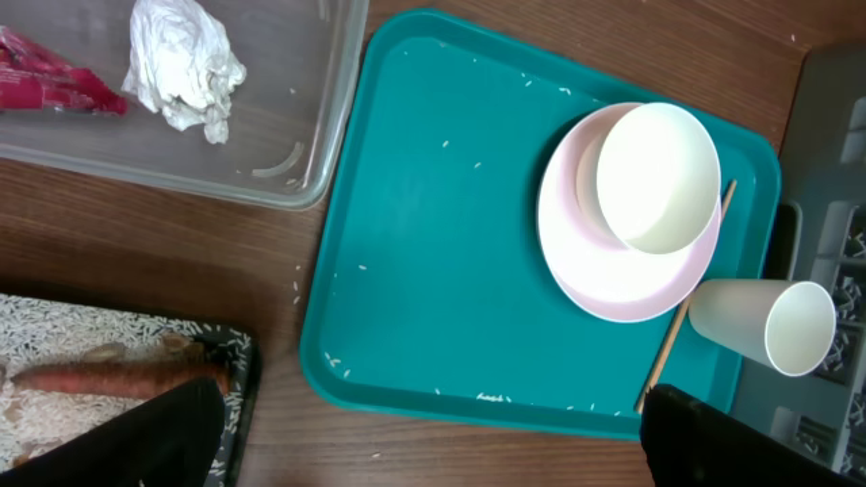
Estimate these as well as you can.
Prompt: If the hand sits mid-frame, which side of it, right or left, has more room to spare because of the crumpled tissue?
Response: Right

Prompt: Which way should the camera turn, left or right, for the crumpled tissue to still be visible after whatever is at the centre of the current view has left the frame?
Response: Left

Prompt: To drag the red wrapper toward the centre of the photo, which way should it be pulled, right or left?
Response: Right

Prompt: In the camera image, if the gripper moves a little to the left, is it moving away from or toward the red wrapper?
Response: Toward

